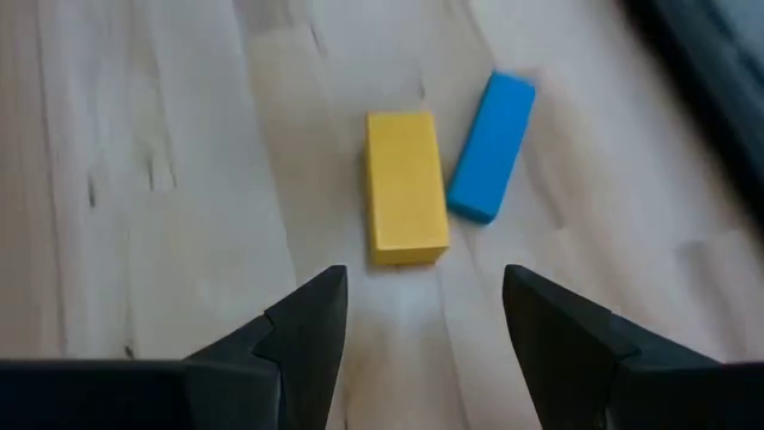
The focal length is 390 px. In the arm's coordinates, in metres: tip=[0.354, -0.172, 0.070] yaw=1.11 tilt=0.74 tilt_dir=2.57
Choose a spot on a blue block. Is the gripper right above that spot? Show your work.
Blue block: at (492, 146)
Going straight down, the gripper lands at: (400, 314)
Gap right in the image ≈ 0.042 m
Gap up in the image ≈ 0.077 m
Image right, in the arm's axes = (cos(yaw), sin(yaw)) = (cos(1.11), sin(1.11)) = (0.445, 0.896)
Image up, in the arm's axes = (-sin(yaw), cos(yaw)) = (-0.896, 0.445)
Move = gap right × image right + gap up × image up = 0.042 × (0.445, 0.896) + 0.077 × (-0.896, 0.445) = (-0.050, 0.072) m
Goal = tip + move = (0.354, -0.172) + (-0.050, 0.072) = (0.304, -0.100) m
Distance to move = √((-0.050)² + 0.072²) = 0.088 m
Lined up (within 0.02 m)? 0.088 ≥ 0.02, so no
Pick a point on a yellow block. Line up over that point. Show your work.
Yellow block: at (406, 204)
Going straight down, the gripper lands at: (400, 314)
Gap right in the image ≈ -0.001 m
Gap up in the image ≈ 0.040 m
Image right, in the arm's axes = (cos(yaw), sin(yaw)) = (cos(1.11), sin(1.11)) = (0.445, 0.896)
Image up, in the arm's axes = (-sin(yaw), cos(yaw)) = (-0.896, 0.445)
Move = gap right × image right + gap up × image up = -0.001 × (0.445, 0.896) + 0.040 × (-0.896, 0.445) = (-0.036, 0.017) m
Goal = tip + move = (0.354, -0.172) + (-0.036, 0.017) = (0.318, -0.155) m
Distance to move = √((-0.036)² + 0.017²) = 0.040 m
Already lined up (within 0.02 m)? 0.040 ≥ 0.02, so no
